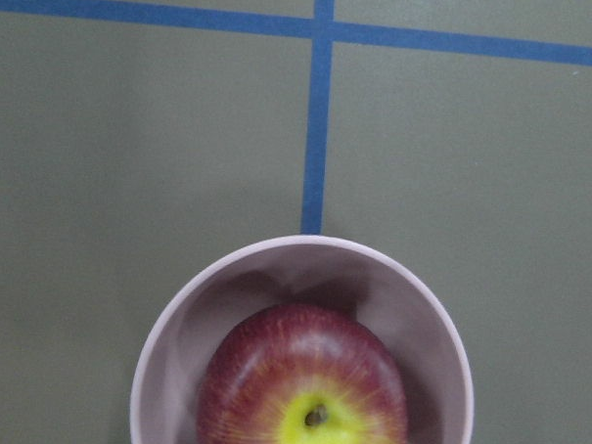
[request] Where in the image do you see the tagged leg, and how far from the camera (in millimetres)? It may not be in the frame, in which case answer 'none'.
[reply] none
[request] What is the depth value of the spot at <434, 278>? No need to be exact. Answer in a sentence.
[reply] The spot at <434, 278> has a depth from the camera of 222 mm.
[request] The spot at <79, 394> — depth? No need to be exact. Answer in a sentence.
[reply] The spot at <79, 394> lies at roughly 206 mm from the camera.
[request] Let me check the distance from the spot at <237, 256> to the apple seen at <303, 393>. No need to be exact. Answer in a sentence. It may not be in the frame, in which case answer 'none'.
[reply] In the real scene, the spot at <237, 256> and the apple seen at <303, 393> are separated by 55 mm, point to point.
